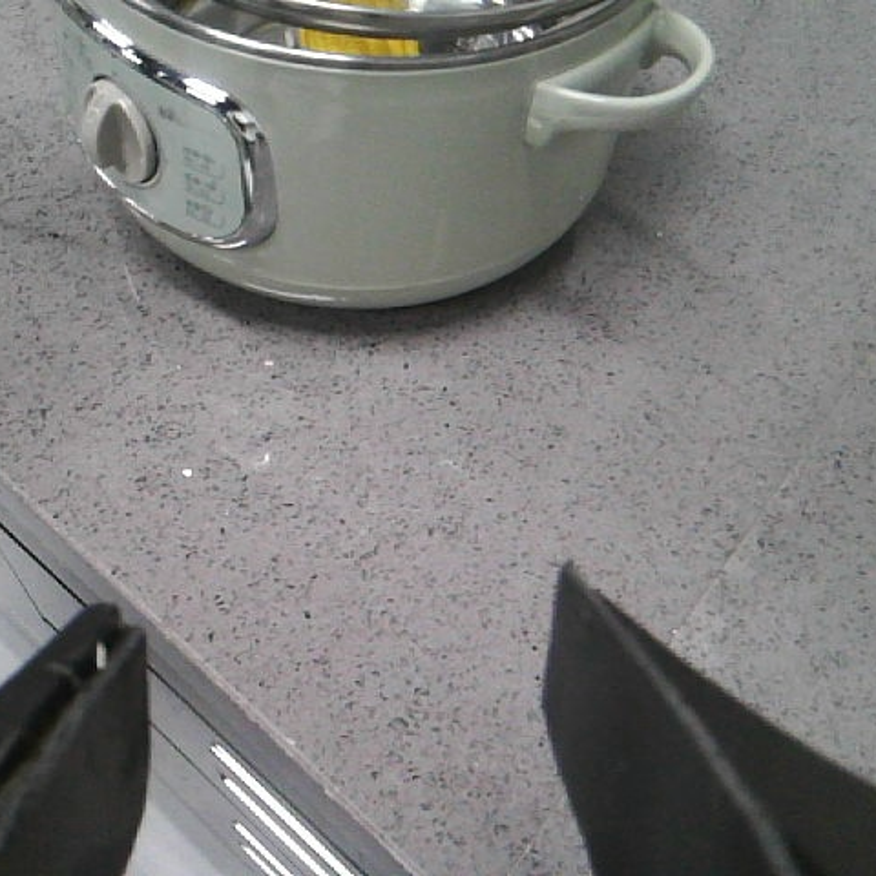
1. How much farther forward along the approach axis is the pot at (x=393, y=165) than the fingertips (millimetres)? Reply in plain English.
Counting only the direction the gripper points, the pot at (x=393, y=165) is ahead of the jaw tips by 229 millimetres.
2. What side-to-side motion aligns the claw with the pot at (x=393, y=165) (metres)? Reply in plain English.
The lateral move that lines the hand up with the pot at (x=393, y=165) is 0.019 metres to the right.
